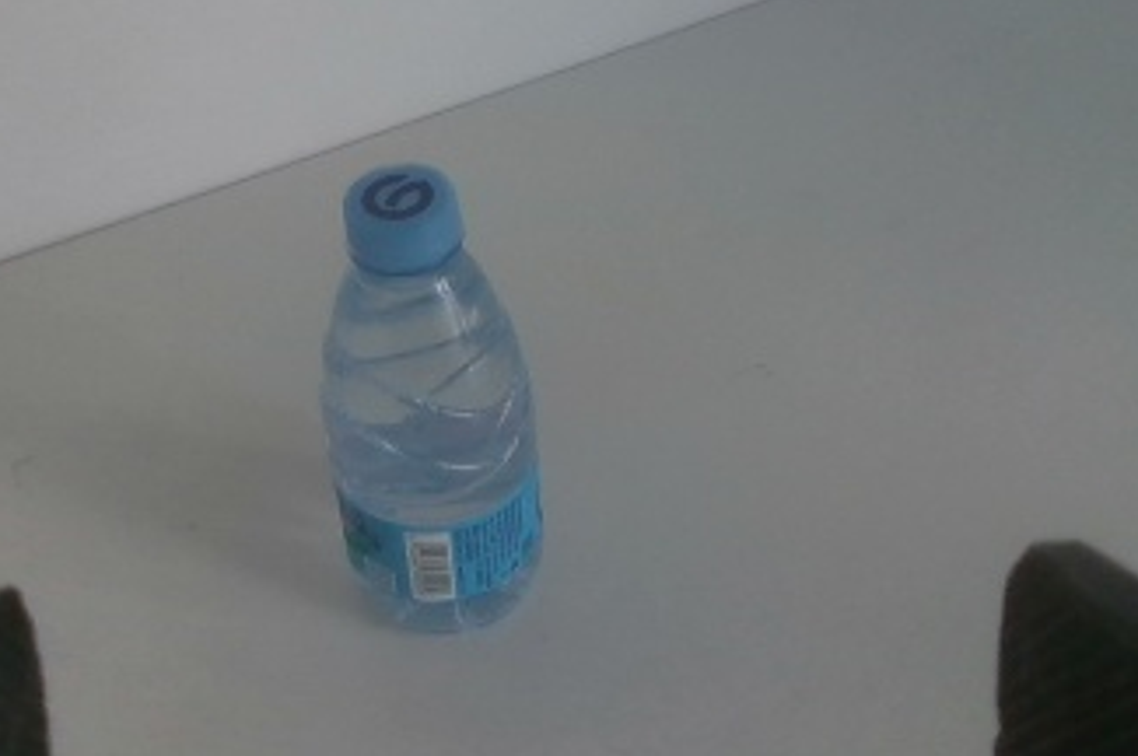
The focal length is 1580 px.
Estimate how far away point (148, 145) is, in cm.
67.1
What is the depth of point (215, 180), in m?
0.698
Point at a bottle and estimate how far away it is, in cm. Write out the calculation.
Location: (428, 393)
Opposite edges: (322, 408), (531, 387)
Apparent span = √((531 − 322)² + (408 − 387)²) = 210 px
True span ≈ 6.3 cm
Depth = focal length × true span ÷ apparent span = 1580 × 6.3 ÷ 210 = 47.4 cm
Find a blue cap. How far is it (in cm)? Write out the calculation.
Location: (404, 218)
Opposite edges: (348, 230), (458, 208)
Apparent span = √((458 − 348)² + (230 − 208)²) = 112 px
True span ≈ 3.0 cm
Depth = focal length × true span ÷ apparent span = 1580 × 3.0 ÷ 112 = 42.3 cm
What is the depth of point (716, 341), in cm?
60.7
